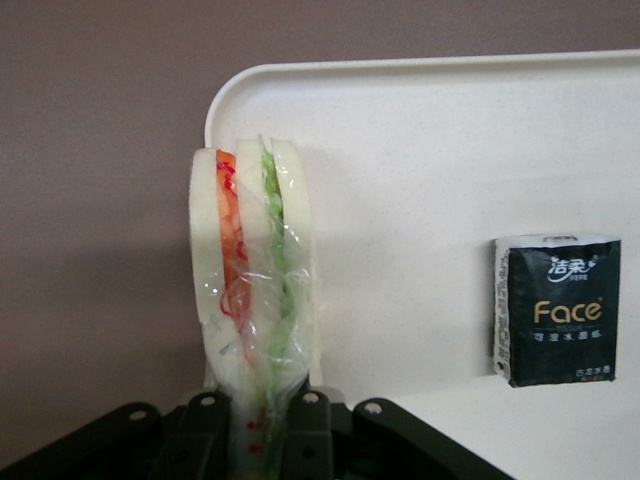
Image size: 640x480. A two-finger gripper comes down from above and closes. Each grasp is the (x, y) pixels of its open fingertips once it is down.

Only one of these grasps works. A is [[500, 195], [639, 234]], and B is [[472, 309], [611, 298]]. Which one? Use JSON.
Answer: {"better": "B", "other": "slips"}

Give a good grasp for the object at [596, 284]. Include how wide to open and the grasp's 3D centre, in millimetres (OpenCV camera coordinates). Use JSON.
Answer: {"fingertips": [[462, 304], [622, 291]], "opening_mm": 85, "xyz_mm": [117, 28, 206]}

